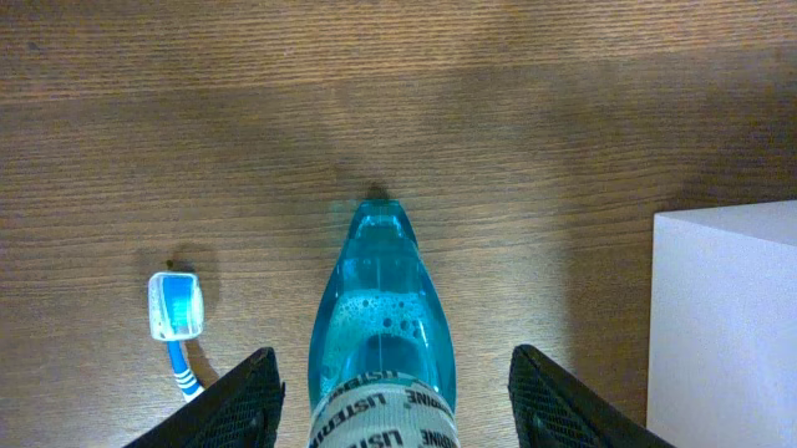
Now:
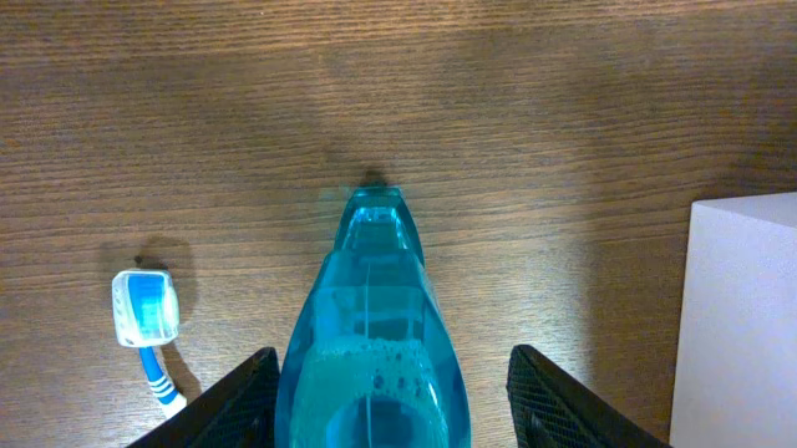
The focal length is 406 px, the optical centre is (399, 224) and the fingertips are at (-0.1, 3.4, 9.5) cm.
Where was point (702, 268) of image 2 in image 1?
[667, 272]
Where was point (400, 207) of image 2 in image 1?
[400, 215]
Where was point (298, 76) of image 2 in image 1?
[314, 106]
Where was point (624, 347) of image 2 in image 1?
[601, 345]
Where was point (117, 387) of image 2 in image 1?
[144, 381]
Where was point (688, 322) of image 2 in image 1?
[656, 322]
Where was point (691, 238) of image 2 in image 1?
[655, 245]
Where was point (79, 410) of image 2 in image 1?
[108, 402]
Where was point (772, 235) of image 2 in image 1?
[725, 243]
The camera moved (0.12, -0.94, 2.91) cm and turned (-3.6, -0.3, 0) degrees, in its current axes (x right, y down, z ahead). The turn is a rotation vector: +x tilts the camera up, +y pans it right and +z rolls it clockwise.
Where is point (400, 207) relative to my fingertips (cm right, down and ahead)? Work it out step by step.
Same point in image 1: (400, 215)
Lens distortion: small, but the shift is too small to rely on once the turn is undone
Depth: about 18.1 cm
Right of the camera = (x - centre x) * depth / focal length = (400 - 399) * 18.1 / 406 = 0.0 cm
Down from the camera = (y - centre y) * depth / focal length = (207 - 224) * 18.1 / 406 = -0.8 cm
From the fingertips = (right, down, depth) - fingertips = (0.0, -0.8, 18.1) - (-0.1, 3.4, 9.5) = (0.1, -4.2, 8.6) cm
Between the fingers? no
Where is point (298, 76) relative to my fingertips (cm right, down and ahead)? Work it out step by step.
Same point in image 1: (314, 106)
Lens distortion: small
With the camera's turn undone = (314, 106) rotated by (3.6, 0.3, 0) degrees = (314, 78)
Shift in x = 314 - 298 = 16 px
Pixels from centre = 314 - 399 = -85 px
Depth = (focal length * move right - pixels from centre * move ahead) / shift = (406 * 0.12 - (-85) * 2.91) / 16 = (48.72 - (-247.35)) / 16 = 296.07 / 16 = 18.5 cm
Right of the camera = (x - centre x) * depth / focal length = (298 - 399) * 18.5 / 406 = -4.6 cm
Down from the camera = (y - centre y) * depth / focal length = (76 - 224) * 18.5 / 406 = -6.7 cm
From the fingertips = (right, down, depth) - fingertips = (-4.6, -6.7, 18.5) - (-0.1, 3.4, 9.5) = (-4.5, -10.1, 9.0) cm
Between the fingers? no
